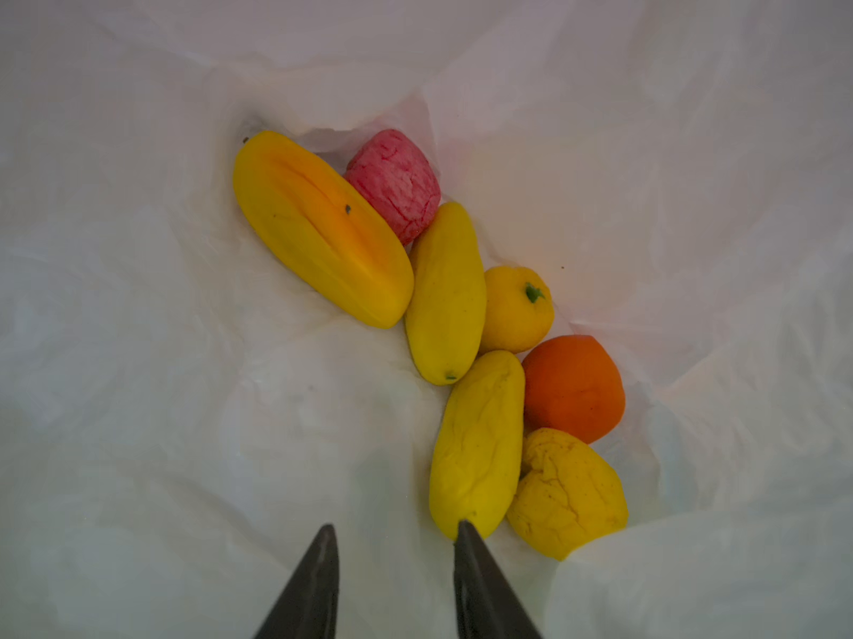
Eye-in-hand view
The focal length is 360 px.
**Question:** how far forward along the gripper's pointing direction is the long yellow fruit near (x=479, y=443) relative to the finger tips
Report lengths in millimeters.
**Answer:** 88

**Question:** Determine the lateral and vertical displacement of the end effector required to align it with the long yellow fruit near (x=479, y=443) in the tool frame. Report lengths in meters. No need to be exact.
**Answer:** 0.04 to the right; 0.05 down

